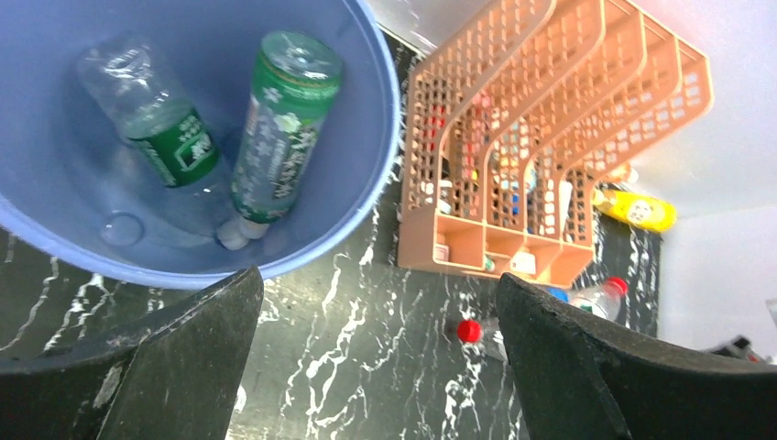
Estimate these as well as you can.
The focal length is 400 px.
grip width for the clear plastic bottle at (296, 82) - 5.8cm
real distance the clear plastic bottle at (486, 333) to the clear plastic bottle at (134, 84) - 55.3cm
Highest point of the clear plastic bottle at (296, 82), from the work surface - 24.3cm
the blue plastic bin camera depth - 28.3cm
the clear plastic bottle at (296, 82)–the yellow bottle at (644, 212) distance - 80.0cm
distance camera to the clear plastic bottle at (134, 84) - 30.2cm
